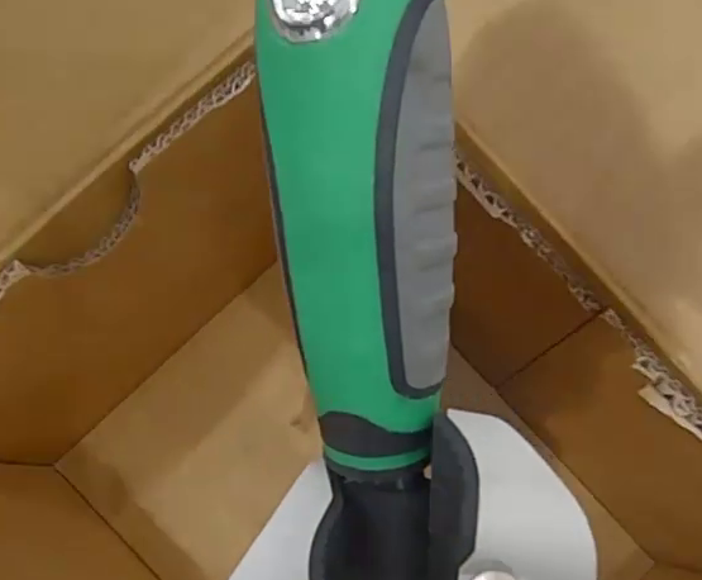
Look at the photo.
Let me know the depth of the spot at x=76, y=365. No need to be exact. 293 millimetres, roughly.
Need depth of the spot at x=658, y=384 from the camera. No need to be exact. The depth is 208 millimetres.
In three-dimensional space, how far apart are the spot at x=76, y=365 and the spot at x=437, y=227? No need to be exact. Around 246 millimetres, point to point.
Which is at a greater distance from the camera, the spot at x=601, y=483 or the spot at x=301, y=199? The spot at x=601, y=483 is deeper.
